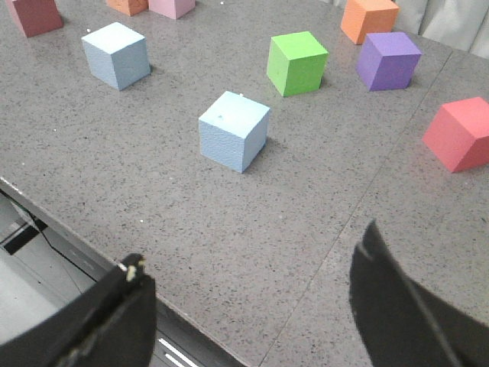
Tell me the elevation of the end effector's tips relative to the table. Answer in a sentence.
The tips are 23.0 cm up.
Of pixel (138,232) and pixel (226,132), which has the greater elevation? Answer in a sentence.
Pixel (226,132) is higher.
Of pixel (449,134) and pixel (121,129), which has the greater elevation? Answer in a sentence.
It's pixel (449,134).
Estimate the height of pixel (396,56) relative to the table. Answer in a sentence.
Its height is 5.8 cm.
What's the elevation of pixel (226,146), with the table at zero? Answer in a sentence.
Its height is 3.5 cm.
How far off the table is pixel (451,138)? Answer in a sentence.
It's 3.5 cm up.
